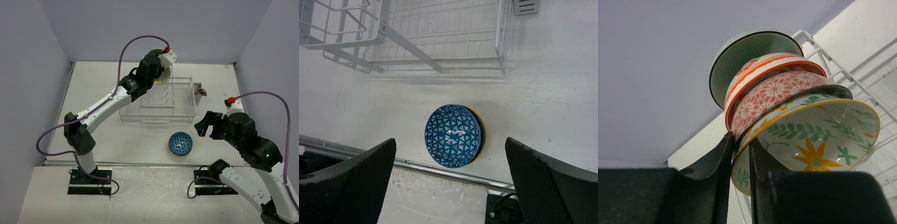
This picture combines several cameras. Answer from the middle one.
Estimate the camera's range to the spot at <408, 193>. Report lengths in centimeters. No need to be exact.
45 cm
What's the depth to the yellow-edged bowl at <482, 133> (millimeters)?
324 mm
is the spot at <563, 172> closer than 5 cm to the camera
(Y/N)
N
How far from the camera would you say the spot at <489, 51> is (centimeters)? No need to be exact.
41 cm
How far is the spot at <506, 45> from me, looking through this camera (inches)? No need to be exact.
16 in
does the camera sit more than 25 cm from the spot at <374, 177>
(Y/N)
N
